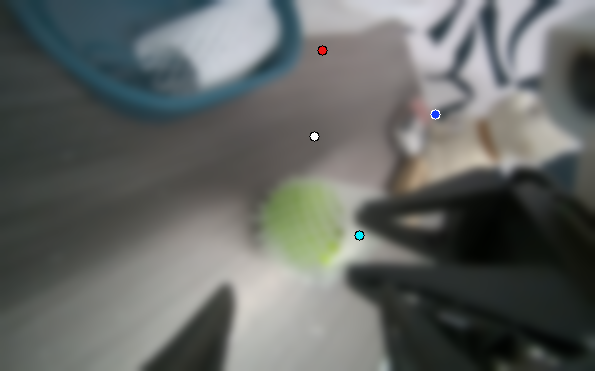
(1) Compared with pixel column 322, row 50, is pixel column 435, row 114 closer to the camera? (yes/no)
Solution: No.
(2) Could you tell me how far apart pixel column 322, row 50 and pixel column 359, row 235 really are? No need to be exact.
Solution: 256 millimetres.
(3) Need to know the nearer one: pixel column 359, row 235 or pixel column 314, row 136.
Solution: Pixel column 359, row 235.
